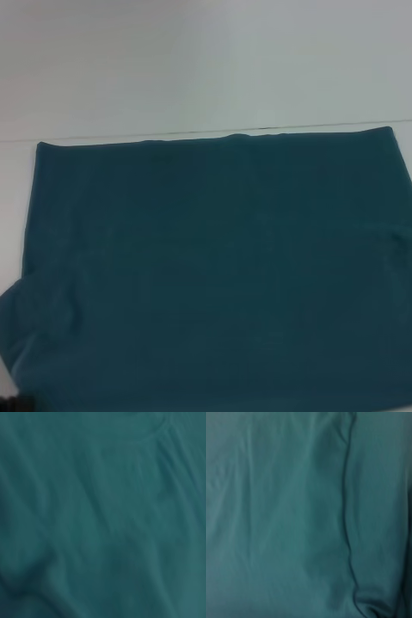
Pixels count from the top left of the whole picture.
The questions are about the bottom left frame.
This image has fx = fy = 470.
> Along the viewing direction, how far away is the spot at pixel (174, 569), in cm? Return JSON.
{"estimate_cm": 35.2}
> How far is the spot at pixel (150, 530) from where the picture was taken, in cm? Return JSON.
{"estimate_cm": 35.2}
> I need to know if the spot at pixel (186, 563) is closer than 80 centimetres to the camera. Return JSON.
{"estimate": true}
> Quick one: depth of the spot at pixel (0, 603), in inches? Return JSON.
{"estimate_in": 8.6}
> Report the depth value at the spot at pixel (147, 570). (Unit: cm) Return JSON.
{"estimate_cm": 31.7}
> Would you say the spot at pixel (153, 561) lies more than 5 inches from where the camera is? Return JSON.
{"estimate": true}
